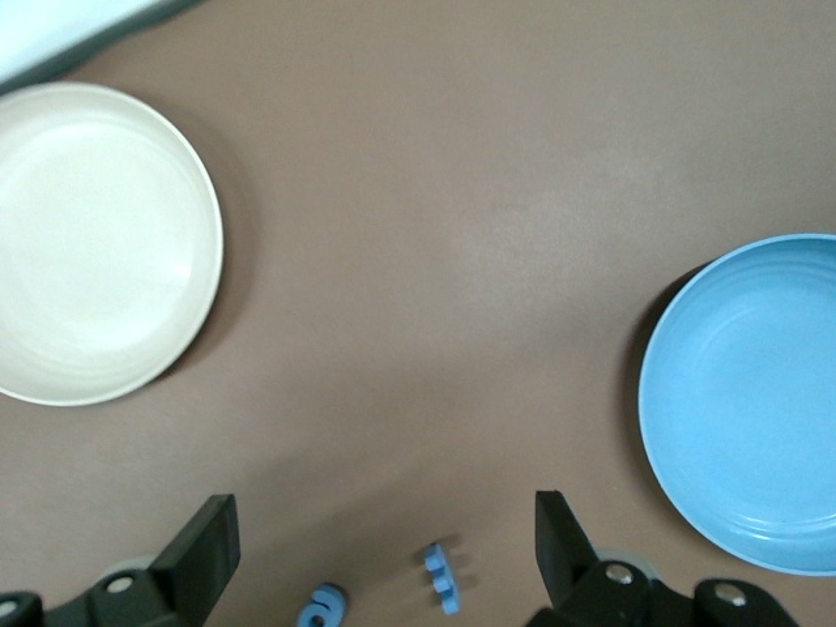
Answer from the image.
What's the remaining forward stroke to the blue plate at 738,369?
149 millimetres from the fingertips.
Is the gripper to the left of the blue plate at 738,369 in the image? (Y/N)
Y
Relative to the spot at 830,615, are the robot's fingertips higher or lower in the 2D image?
In the 2D image, the robot's fingertips appear higher than the spot at 830,615.
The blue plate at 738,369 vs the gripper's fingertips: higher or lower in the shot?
In the shot, the blue plate at 738,369 appears higher than the gripper's fingertips.
